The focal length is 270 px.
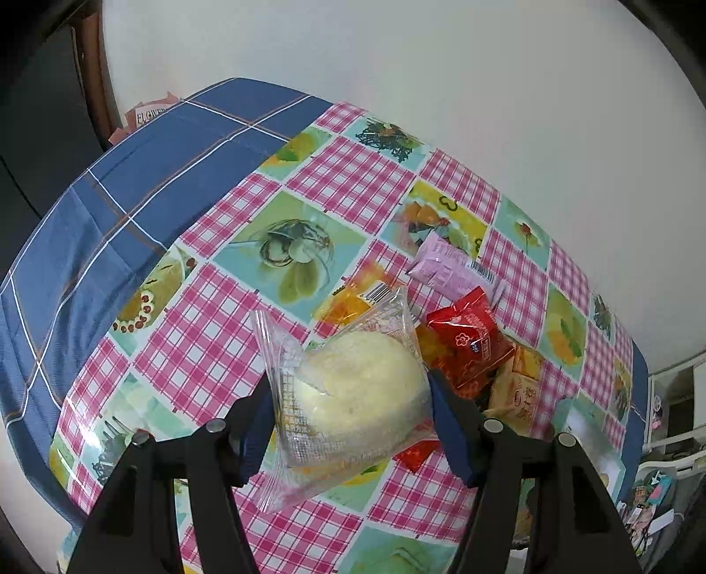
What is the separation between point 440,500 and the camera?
19.7 cm

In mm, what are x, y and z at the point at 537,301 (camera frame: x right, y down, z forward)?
(253, -2, 306)

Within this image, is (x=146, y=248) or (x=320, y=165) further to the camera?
(x=320, y=165)

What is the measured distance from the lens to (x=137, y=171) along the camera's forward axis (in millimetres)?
253

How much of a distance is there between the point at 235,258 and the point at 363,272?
0.127 metres

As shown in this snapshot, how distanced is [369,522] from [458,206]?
37.3cm

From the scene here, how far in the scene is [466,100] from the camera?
27.6cm

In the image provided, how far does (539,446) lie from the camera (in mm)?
62

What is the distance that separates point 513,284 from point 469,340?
148 millimetres

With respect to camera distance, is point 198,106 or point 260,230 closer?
point 260,230

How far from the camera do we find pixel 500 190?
356 millimetres

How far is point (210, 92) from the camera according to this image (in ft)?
1.150

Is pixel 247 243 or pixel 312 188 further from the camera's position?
pixel 312 188

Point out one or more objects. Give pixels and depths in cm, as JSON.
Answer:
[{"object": "pale round cake", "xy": [353, 389], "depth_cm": 9.6}, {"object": "pink checked fruit-print cloth", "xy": [199, 336], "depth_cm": 20.8}]

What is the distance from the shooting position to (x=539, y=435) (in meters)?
0.243

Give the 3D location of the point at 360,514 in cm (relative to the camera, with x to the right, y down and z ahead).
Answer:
(0.8, 17.9, 17.9)

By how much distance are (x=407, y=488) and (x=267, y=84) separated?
66.4 cm

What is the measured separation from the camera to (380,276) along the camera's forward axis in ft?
0.888
